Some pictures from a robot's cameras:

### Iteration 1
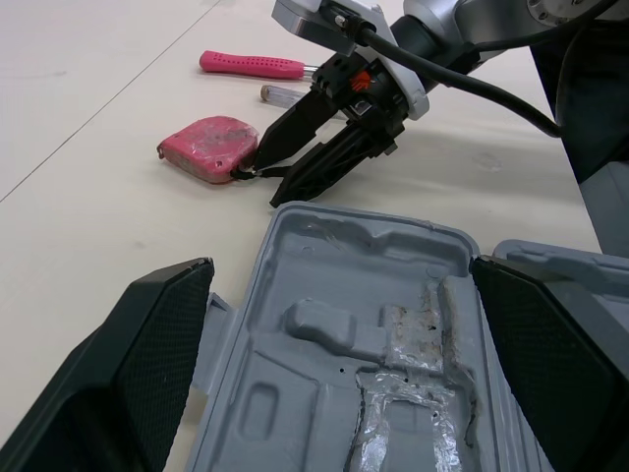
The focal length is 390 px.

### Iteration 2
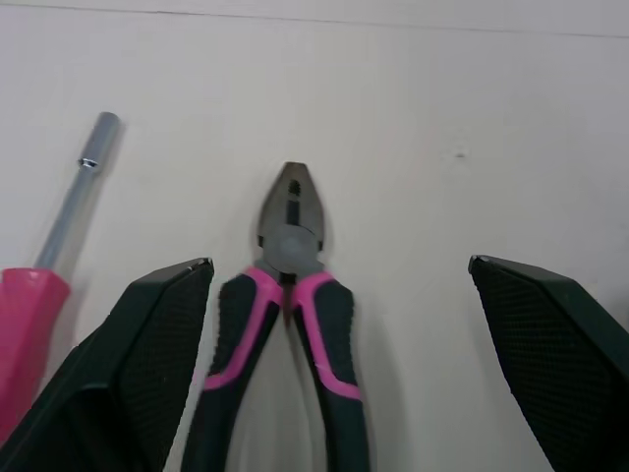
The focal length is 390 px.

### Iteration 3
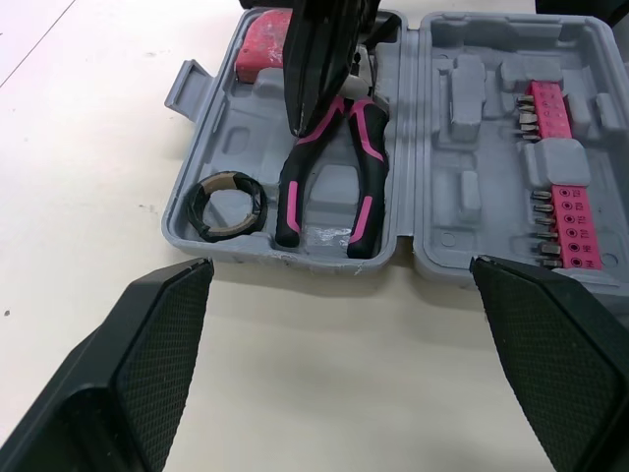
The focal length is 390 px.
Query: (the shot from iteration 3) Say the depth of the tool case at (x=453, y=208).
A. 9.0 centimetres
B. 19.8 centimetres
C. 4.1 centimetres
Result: B. 19.8 centimetres
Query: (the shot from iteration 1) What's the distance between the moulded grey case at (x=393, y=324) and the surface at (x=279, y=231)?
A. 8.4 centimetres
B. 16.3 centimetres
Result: A. 8.4 centimetres
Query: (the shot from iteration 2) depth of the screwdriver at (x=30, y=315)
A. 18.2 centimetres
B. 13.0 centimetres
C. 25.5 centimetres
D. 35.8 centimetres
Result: B. 13.0 centimetres
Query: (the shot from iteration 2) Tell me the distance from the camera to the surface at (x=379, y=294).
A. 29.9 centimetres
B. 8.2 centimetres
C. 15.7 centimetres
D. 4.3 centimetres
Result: C. 15.7 centimetres
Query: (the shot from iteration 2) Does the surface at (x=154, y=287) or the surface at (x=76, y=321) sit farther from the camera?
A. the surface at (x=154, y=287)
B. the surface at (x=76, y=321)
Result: B. the surface at (x=76, y=321)
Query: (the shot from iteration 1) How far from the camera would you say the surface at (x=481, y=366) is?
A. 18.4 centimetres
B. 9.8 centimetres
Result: A. 18.4 centimetres
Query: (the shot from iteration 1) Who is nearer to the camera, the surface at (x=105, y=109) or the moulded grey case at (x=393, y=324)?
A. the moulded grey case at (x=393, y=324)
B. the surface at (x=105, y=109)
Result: A. the moulded grey case at (x=393, y=324)
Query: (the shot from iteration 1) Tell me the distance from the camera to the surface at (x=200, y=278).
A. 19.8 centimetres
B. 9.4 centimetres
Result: B. 9.4 centimetres
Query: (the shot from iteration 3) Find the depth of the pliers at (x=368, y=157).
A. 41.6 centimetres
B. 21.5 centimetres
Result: B. 21.5 centimetres
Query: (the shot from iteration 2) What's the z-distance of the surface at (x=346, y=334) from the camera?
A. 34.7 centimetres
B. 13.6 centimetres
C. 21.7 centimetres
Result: B. 13.6 centimetres
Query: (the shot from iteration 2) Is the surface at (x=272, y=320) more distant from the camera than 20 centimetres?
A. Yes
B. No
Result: B. No
